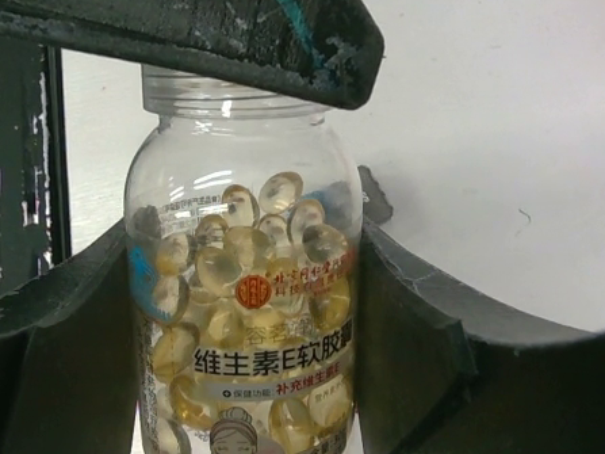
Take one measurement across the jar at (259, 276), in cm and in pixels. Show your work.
True size ≈ 4.6 cm
Opposite edges: (128, 271), (354, 281)
Size in the image = sqrt((354 - 128)^2 + (281 - 271)^2) = 226 px
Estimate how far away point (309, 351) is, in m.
0.10
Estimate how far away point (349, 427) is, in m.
0.11
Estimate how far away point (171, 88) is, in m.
0.10
